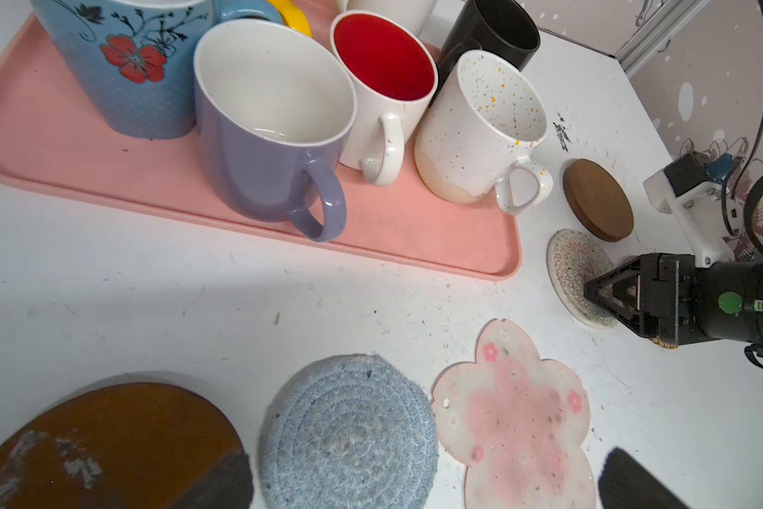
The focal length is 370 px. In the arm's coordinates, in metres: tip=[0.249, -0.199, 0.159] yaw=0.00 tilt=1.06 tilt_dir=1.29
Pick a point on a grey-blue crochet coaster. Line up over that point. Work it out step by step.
Grey-blue crochet coaster: at (347, 453)
Where the gripper would land: (306, 478)
Error right in the picture: about 0.023 m
Error up in the picture: about 0.012 m
Picture right, in the arm's axes = (cos(yaw), sin(yaw)) = (cos(0.00), sin(0.00)) = (1.000, 0.000)
Picture up, in the arm's axes = (-sin(yaw), cos(yaw)) = (0.000, 1.000)
Move = error right * picture right + error up * picture up = 0.023 * (1.000, 0.000) + 0.012 * (0.000, 1.000) = (0.023, 0.012) m
Goal = tip + move = (0.249, -0.199) + (0.023, 0.012) = (0.272, -0.187) m
Distance to move = sqrt(0.023^2 + 0.012^2) = 0.026 m
Lined up before moving (within 0.02 m)? 0.026 >= 0.02, so no
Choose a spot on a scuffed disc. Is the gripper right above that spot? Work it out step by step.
Scuffed disc: at (579, 261)
Where the gripper would land: (306, 478)
Error right in the picture: about 0.265 m
Error up in the picture: about 0.194 m
Picture right, in the arm's axes = (cos(yaw), sin(yaw)) = (cos(0.00), sin(0.00)) = (1.000, 0.000)
Picture up, in the arm's axes = (-sin(yaw), cos(yaw)) = (0.000, 1.000)
Move = error right * picture right + error up * picture up = 0.265 * (1.000, 0.000) + 0.194 * (0.000, 1.000) = (0.265, 0.194) m
Goal = tip + move = (0.249, -0.199) + (0.265, 0.194) = (0.514, -0.005) m
Distance to move = sqrt(0.265^2 + 0.194^2) = 0.328 m
Lined up (within 0.02 m)? 0.328 >= 0.02, so no
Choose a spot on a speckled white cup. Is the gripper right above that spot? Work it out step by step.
Speckled white cup: at (485, 123)
Where the gripper would land: (306, 478)
Error right in the picture: about 0.076 m
Error up in the picture: about 0.207 m
Picture right, in the arm's axes = (cos(yaw), sin(yaw)) = (cos(0.00), sin(0.00)) = (1.000, 0.000)
Picture up, in the arm's axes = (-sin(yaw), cos(yaw)) = (0.000, 1.000)
Move = error right * picture right + error up * picture up = 0.076 * (1.000, 0.000) + 0.207 * (0.000, 1.000) = (0.076, 0.207) m
Goal = tip + move = (0.249, -0.199) + (0.076, 0.207) = (0.325, 0.008) m
Distance to move = sqrt(0.076^2 + 0.207^2) = 0.221 m
Lined up (within 0.02 m)? 0.221 >= 0.02, so no
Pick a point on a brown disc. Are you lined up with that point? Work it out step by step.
Brown disc: at (597, 200)
Where the gripper would land: (306, 478)
Error right in the picture: about 0.311 m
Error up in the picture: about 0.281 m
Picture right, in the arm's axes = (cos(yaw), sin(yaw)) = (cos(0.00), sin(0.00)) = (1.000, 0.000)
Picture up, in the arm's axes = (-sin(yaw), cos(yaw)) = (0.000, 1.000)
Move = error right * picture right + error up * picture up = 0.311 * (1.000, 0.000) + 0.281 * (0.000, 1.000) = (0.311, 0.281) m
Goal = tip + move = (0.249, -0.199) + (0.311, 0.281) = (0.560, 0.082) m
Distance to move = sqrt(0.311^2 + 0.281^2) = 0.419 m
Lined up (within 0.02 m)? 0.419 >= 0.02, so no
